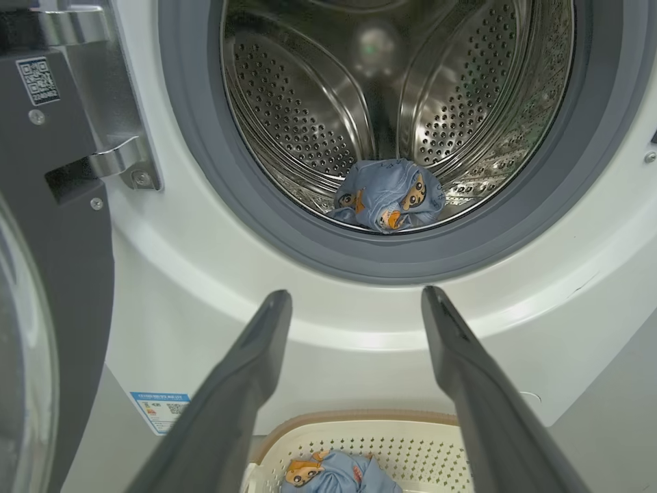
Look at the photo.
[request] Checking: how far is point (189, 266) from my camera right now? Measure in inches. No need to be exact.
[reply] 11 in.
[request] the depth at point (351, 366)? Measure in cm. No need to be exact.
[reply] It's roughly 35 cm from the lens.
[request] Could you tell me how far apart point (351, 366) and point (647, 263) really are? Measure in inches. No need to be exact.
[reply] About 11 in.
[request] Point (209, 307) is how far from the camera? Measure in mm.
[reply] The depth is 295 mm.
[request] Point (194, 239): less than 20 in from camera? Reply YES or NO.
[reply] YES
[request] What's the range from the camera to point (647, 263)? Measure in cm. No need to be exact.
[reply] 26 cm.
